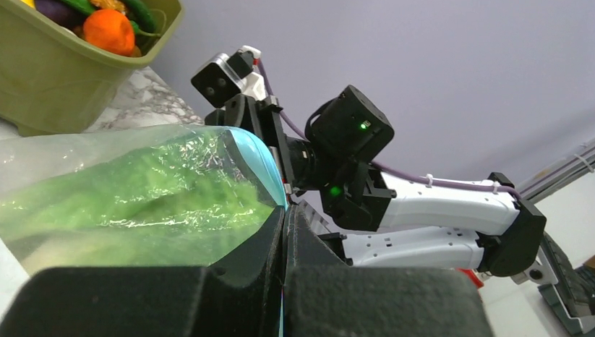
Prompt: is the spot at pixel x=479, y=245 more distant from the lens than the spot at pixel x=144, y=117
Return a boolean.
Response: false

Prompt: Report the depth value at the spot at pixel x=445, y=225. (Unit: cm) Reply in plain English.
Response: Around 40.2 centimeters.

Prompt: Please tell me the depth of the spot at pixel x=404, y=229 as seen from the camera. (Unit: cm) Reply in plain English.
Response: 46.9 centimeters.

Prompt: So how far away from us is the spot at pixel x=512, y=121 in this picture (cm)? Reply in plain English.
Response: 62.7 centimeters.

Prompt: Out of the spot at pixel x=484, y=155 and the spot at pixel x=386, y=202, which one is the farther away? Reply in plain English.
Response: The spot at pixel x=484, y=155 is further.

